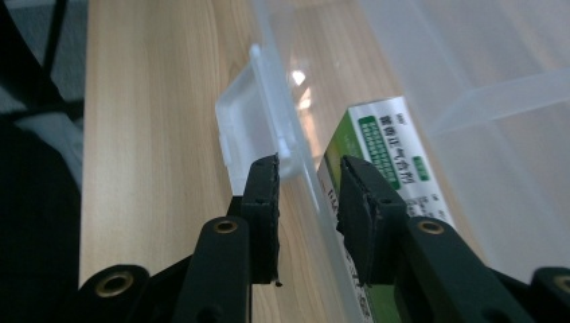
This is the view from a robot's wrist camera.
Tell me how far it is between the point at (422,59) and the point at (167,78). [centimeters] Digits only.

23.3

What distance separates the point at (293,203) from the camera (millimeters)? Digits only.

219

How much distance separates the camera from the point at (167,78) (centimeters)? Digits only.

25.4

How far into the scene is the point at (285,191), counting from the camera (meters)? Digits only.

0.222

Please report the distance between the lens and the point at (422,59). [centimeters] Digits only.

27.2

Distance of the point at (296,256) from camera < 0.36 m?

Yes

